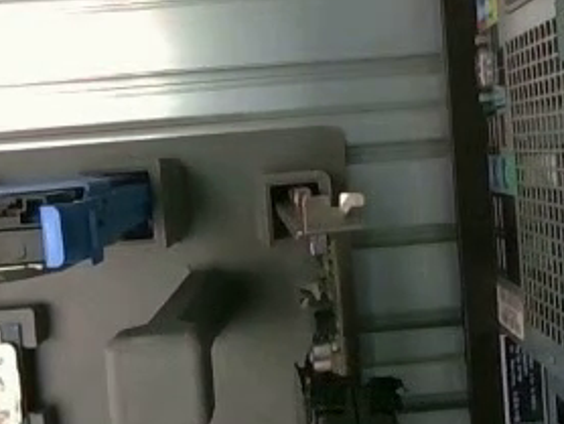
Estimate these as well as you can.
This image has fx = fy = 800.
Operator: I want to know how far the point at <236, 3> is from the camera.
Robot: The depth is 365 mm.
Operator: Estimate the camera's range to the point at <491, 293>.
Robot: 355 mm from the camera.
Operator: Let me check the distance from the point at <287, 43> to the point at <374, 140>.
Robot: That's roughly 60 mm.
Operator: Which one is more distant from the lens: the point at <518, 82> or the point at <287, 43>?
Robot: My answer is the point at <287, 43>.
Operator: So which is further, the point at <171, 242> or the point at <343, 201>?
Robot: My answer is the point at <171, 242>.
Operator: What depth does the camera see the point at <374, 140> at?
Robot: The depth is 369 mm.
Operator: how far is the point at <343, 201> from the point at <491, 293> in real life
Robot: Just about 139 mm.
